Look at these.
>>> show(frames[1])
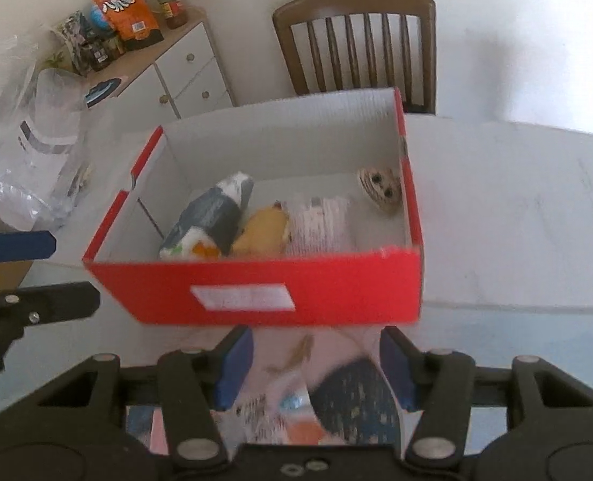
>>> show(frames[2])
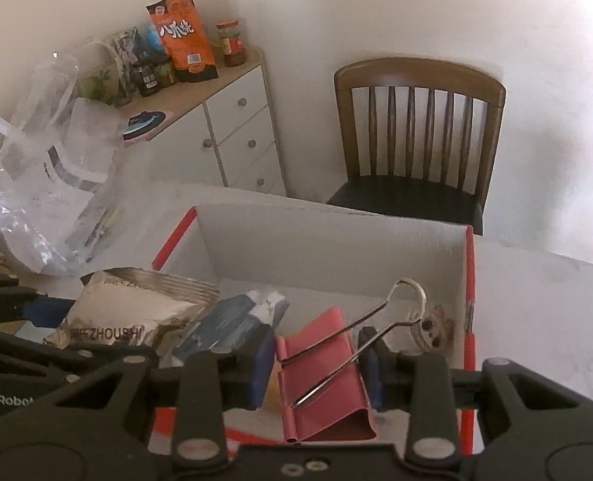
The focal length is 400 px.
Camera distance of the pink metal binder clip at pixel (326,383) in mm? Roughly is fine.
122
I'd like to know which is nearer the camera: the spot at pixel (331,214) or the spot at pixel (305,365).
spot at pixel (305,365)
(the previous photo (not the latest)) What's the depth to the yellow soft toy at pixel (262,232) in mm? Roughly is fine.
370
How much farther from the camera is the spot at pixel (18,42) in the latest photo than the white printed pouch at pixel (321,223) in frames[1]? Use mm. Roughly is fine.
350
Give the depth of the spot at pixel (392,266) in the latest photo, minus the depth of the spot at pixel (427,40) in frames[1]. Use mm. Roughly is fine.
-548
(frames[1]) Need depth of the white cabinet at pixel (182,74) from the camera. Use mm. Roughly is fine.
1044
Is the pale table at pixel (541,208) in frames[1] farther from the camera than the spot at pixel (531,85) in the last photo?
Nope
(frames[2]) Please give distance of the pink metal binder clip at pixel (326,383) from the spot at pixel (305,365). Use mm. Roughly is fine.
12
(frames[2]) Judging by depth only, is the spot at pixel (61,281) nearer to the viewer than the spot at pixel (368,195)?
Yep
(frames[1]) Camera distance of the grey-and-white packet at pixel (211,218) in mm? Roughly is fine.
377
